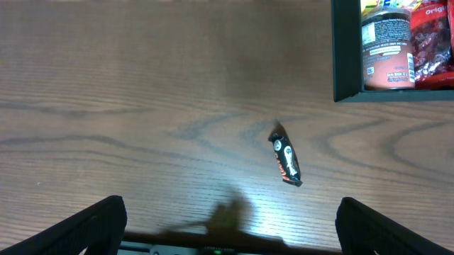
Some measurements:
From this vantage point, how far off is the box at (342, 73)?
It's about 0.318 m away.
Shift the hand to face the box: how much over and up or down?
0.159 m right and 0.000 m up to line up with the box.
